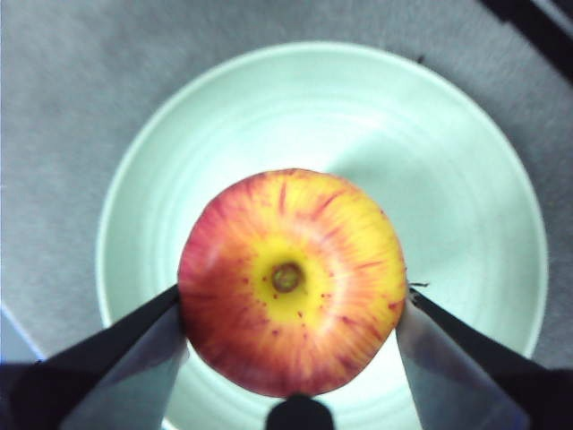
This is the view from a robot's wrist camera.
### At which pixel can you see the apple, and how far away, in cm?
291,282, 10.9 centimetres

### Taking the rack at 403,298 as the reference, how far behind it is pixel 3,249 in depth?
no rack in this image

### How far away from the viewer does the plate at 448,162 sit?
19.1 centimetres

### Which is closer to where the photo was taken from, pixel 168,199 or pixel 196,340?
pixel 196,340

